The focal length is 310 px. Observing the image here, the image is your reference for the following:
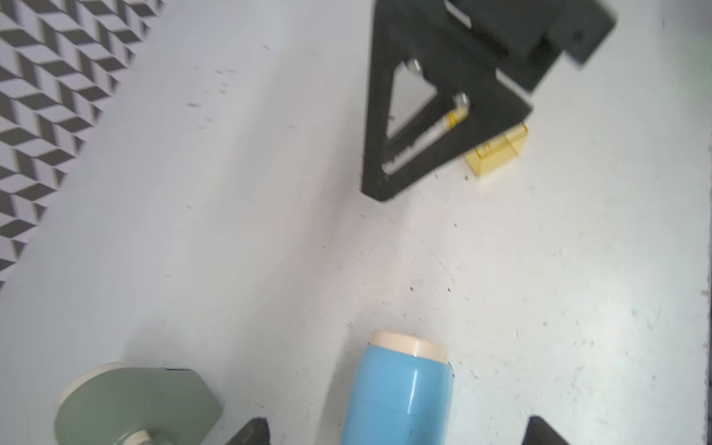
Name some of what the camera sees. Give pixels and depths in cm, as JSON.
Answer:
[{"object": "blue sharpener", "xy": [397, 398], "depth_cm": 14.6}]

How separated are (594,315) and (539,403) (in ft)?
0.236

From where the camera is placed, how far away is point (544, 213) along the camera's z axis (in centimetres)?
24.5

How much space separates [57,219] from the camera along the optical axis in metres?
0.433

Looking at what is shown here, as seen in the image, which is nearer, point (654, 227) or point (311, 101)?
point (654, 227)

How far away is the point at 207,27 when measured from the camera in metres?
0.499

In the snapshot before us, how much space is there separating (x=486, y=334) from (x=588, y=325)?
71mm

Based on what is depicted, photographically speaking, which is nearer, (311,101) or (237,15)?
(311,101)

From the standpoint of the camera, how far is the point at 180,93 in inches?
18.01

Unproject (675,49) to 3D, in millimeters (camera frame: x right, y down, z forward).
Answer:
(283, -145, 264)

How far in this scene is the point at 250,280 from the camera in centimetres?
30.3

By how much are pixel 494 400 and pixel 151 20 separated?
68.8 centimetres

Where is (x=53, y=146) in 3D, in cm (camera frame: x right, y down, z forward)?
(-40.8, -9.3, 46.5)

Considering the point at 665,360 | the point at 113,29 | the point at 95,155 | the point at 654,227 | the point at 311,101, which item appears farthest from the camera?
the point at 113,29

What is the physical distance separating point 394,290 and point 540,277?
11.5cm

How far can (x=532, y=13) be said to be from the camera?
3.71 inches

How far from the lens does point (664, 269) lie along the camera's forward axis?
204 mm

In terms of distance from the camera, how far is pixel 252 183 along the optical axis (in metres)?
0.350
